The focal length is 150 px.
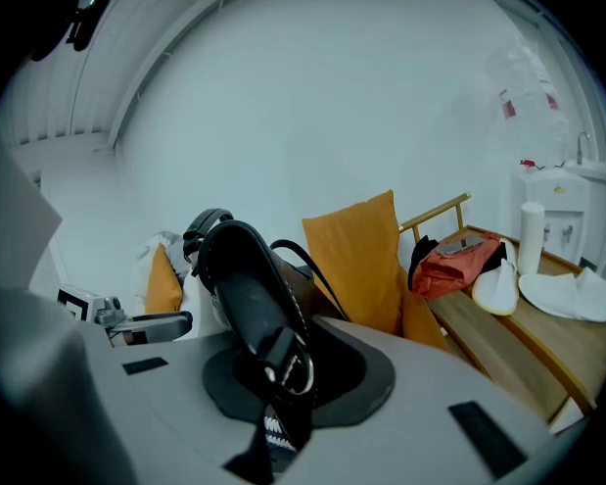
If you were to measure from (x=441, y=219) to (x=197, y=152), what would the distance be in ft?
4.082

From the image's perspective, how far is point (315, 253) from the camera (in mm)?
569

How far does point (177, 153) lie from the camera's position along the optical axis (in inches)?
27.82

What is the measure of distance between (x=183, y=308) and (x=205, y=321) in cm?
11.3

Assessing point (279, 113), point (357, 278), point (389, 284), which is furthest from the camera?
point (279, 113)

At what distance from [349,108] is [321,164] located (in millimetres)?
262

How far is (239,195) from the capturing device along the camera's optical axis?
0.702m

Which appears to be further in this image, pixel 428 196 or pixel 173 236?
pixel 173 236

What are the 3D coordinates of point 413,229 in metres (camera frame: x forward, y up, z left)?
(0.443, 0.045, -0.383)

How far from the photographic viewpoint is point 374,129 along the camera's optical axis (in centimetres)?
46.3

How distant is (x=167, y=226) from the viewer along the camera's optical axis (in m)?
0.805

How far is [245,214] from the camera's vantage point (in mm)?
728

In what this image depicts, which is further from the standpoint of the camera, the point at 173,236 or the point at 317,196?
the point at 173,236

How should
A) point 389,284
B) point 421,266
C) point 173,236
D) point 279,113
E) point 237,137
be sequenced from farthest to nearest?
point 173,236 → point 237,137 → point 279,113 → point 389,284 → point 421,266

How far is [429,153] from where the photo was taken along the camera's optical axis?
423 millimetres

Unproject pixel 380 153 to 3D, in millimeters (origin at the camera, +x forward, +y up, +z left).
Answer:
(488, 348, -300)

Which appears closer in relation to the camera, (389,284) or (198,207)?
(389,284)

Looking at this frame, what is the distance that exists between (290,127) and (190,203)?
748mm

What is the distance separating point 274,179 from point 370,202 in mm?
431

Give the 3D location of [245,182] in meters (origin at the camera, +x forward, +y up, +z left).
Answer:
(0.674, 0.295, 0.284)

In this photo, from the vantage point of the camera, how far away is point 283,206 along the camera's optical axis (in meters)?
0.669

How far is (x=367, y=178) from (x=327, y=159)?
180mm

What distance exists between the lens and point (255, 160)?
0.627 m
